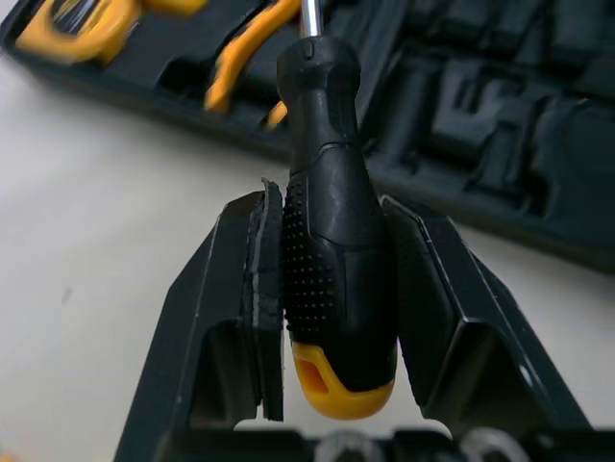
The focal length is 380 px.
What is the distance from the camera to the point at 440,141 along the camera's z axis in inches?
7.74

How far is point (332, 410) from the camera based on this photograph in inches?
3.07

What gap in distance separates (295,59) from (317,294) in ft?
0.219

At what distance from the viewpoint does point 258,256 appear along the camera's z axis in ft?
0.215

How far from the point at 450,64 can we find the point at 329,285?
182 mm

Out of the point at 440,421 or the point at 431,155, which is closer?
the point at 440,421

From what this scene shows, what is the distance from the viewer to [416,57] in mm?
208

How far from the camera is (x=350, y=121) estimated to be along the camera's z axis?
96 millimetres

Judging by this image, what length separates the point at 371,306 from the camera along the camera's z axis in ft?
0.245

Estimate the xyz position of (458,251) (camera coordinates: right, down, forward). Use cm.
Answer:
(2.7, 0.4, 6.7)

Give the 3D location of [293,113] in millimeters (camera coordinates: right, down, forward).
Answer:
(-3, -32, 102)

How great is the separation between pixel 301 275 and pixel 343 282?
0.033 feet

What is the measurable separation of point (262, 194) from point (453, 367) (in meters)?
0.051

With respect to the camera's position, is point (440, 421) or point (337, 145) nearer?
point (440, 421)

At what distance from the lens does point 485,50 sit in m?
0.205

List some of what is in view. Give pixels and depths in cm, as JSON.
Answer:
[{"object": "black-handled screwdriver", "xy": [332, 241], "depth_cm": 7.8}]

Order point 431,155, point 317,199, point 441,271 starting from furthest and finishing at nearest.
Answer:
point 431,155 > point 317,199 > point 441,271

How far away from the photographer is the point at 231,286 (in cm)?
6.0
